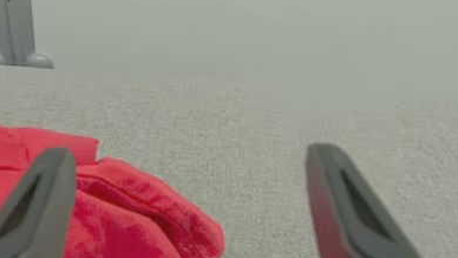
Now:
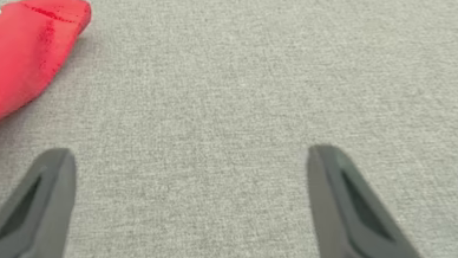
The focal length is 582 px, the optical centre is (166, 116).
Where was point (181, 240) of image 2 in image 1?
out of view
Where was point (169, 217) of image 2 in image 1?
out of view
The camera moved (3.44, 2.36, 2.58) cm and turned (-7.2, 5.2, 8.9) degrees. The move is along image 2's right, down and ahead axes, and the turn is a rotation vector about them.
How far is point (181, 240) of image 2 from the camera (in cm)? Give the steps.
In image 1: out of view, so can't triangulate
Depth ≈ 22.2 cm
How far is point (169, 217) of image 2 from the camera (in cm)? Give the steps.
In image 1: out of view, so can't triangulate
Depth ≈ 23.2 cm
